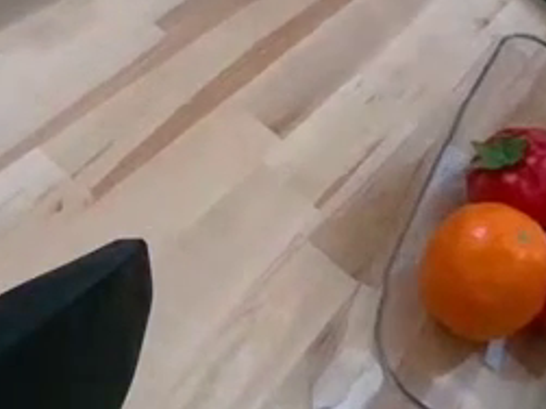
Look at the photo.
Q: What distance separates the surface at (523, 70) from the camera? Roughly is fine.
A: 56 centimeters
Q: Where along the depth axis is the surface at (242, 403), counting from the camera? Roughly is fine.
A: 36 centimeters
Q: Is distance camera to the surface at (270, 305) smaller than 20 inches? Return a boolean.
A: true
